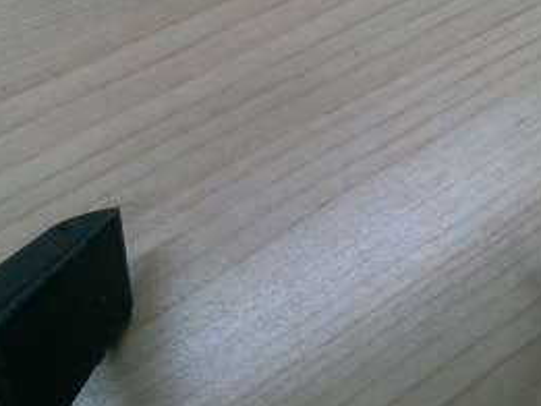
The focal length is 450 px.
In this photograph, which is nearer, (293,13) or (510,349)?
(510,349)

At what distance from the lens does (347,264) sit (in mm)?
118

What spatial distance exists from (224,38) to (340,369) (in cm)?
11.2

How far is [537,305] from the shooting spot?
0.111 m

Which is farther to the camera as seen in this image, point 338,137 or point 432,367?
point 338,137

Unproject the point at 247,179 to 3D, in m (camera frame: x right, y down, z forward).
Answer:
(-0.006, -0.007, 0.130)

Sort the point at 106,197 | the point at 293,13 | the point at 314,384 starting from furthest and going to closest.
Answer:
the point at 293,13
the point at 106,197
the point at 314,384

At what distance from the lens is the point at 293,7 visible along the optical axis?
0.160 metres

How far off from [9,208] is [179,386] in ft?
0.230

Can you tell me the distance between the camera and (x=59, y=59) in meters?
0.154

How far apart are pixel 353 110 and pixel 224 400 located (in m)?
0.089

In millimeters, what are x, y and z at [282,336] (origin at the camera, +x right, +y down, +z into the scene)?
(3, 33, 111)

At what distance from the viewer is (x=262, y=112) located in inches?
5.51

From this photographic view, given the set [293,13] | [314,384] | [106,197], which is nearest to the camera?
[314,384]

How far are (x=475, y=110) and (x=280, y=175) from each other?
6.5 cm

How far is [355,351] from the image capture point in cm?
10.9

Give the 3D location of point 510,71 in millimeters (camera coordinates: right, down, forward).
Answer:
(79, -43, 143)

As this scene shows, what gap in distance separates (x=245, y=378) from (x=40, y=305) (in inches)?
2.20

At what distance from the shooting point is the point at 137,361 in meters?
0.110

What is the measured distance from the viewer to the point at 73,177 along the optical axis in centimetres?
13.3

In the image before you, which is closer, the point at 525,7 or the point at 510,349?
the point at 510,349

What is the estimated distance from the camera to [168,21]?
0.159 metres

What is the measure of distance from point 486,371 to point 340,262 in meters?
0.043
